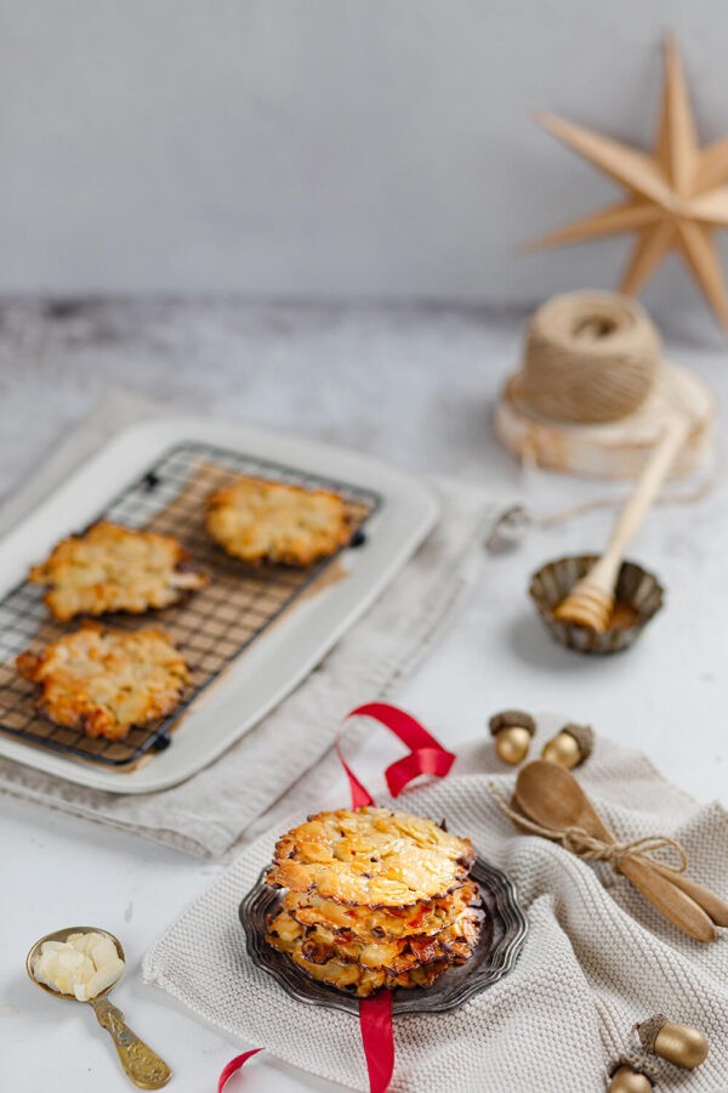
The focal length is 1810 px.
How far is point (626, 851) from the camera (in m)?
0.84
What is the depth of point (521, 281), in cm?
139.3
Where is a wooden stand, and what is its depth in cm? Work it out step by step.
Location: (613, 435)
Opposite edges: (501, 440), (712, 420)
Apparent size = √((712 − 501)² + (440 − 420)²) = 212 px
Real size ≈ 13.7 cm
Depth = focal length × real size ÷ apparent size = 1810 × 13.7 ÷ 212 = 117.0 cm
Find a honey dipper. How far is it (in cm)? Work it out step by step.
Location: (626, 528)
Opposite edges: (578, 623), (682, 417)
Apparent size = √((682 − 578)² + (623 − 417)²) = 231 px
Real size ≈ 13.1 cm
Depth = focal length × real size ÷ apparent size = 1810 × 13.1 ÷ 231 = 102.6 cm
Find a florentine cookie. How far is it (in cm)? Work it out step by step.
Location: (376, 953)
Opposite edges: (274, 946), (471, 953)
Apparent size = √((471 − 274)² + (953 − 946)²) = 197 px
Real size ≈ 8.5 cm
Depth = focal length × real size ÷ apparent size = 1810 × 8.5 ÷ 197 = 78.1 cm
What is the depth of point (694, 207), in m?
1.22
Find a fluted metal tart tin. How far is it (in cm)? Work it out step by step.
Location: (404, 1001)
Opposite edges: (251, 960), (523, 943)
Apparent size = √((523 − 251)² + (960 − 943)²) = 273 px
Real size ≈ 12.1 cm
Depth = focal length × real size ÷ apparent size = 1810 × 12.1 ÷ 273 = 80.2 cm
